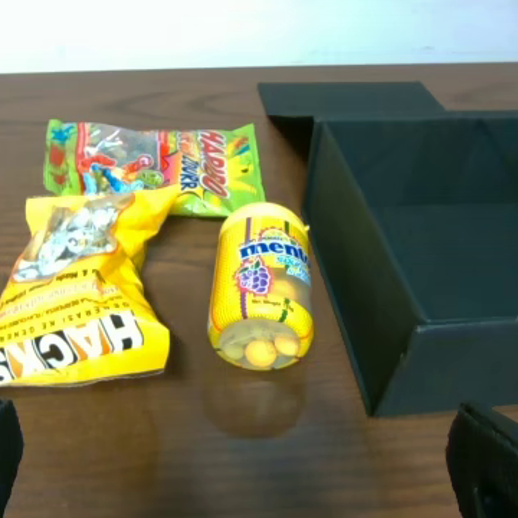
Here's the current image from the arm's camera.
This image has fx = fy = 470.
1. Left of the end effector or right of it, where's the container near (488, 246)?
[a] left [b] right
b
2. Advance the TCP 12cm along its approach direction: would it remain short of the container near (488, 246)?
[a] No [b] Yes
b
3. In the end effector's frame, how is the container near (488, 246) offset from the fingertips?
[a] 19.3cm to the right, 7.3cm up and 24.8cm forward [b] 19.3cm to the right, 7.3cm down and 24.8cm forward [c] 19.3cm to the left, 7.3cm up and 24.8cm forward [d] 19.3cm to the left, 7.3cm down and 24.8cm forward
b
